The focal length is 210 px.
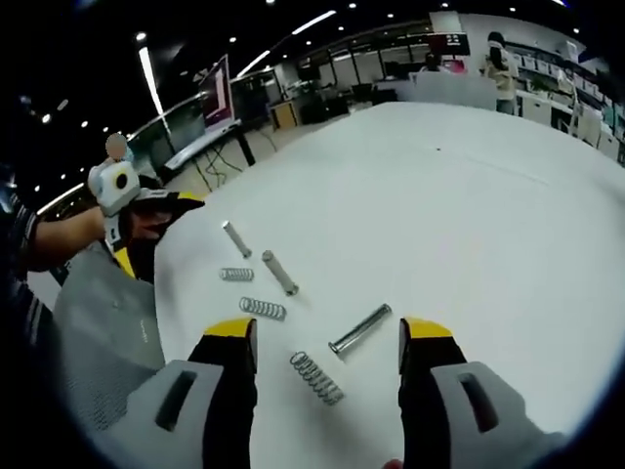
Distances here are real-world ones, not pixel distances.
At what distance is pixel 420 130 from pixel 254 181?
0.478m

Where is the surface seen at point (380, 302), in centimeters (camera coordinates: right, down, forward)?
(5.4, 6.3, 17.3)

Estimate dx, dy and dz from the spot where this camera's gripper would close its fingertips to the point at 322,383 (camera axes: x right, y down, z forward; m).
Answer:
(-0.002, 0.058, 0.006)

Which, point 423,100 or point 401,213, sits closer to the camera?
point 401,213

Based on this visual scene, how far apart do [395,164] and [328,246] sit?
0.224 meters

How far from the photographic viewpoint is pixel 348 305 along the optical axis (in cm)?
18.2

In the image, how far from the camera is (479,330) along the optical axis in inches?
4.60

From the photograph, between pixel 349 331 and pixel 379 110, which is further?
pixel 379 110

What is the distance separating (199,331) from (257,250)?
0.139 m

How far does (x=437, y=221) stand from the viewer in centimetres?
22.4

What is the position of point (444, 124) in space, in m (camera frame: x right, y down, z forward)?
(0.382, -0.330, 0.491)

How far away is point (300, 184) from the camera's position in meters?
0.407

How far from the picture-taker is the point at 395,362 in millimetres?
128

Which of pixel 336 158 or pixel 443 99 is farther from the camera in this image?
pixel 443 99

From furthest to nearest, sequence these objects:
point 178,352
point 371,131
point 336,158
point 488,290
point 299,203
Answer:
point 371,131, point 336,158, point 299,203, point 178,352, point 488,290

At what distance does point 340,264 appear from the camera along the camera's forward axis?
0.222 metres

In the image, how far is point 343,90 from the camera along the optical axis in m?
4.252

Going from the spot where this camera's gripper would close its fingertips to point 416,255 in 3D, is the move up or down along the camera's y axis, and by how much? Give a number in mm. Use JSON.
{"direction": "up", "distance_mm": 37}

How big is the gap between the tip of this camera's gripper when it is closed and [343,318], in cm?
5.2

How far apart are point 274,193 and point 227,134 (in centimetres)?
33.7

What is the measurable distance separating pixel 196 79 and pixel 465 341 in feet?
20.504

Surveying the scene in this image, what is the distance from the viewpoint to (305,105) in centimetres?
446.4

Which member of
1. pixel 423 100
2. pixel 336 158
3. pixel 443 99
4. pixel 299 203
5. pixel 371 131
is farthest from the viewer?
pixel 423 100

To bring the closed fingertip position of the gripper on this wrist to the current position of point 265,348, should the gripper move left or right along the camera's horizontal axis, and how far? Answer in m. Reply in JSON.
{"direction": "left", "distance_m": 0.056}

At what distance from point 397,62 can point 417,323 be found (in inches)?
182.67

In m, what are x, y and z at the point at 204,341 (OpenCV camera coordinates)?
(-0.054, 0.051, 0.075)

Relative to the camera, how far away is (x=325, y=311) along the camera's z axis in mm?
184
